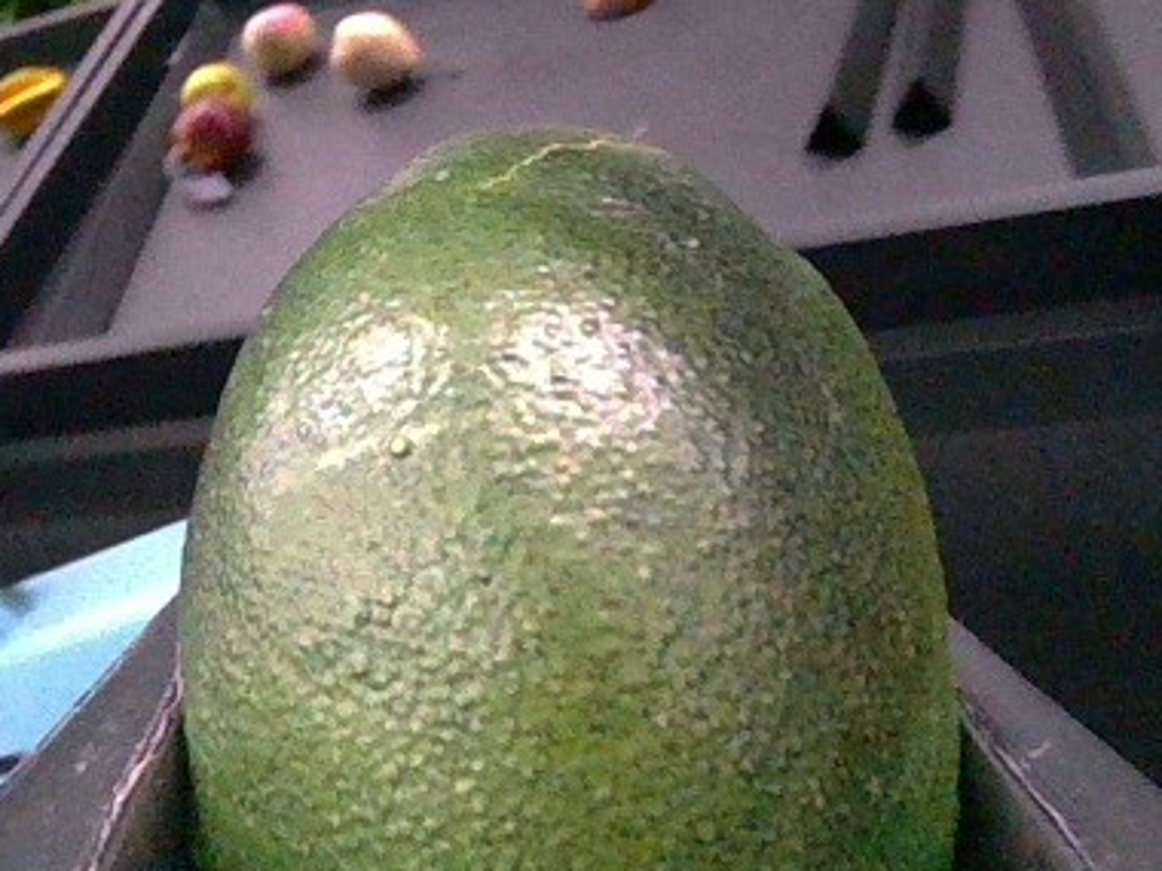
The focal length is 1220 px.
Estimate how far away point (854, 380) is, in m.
0.078
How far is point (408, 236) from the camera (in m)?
0.078
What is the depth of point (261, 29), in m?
1.385
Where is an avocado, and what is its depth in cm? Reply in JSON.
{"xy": [570, 698], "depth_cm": 6.4}
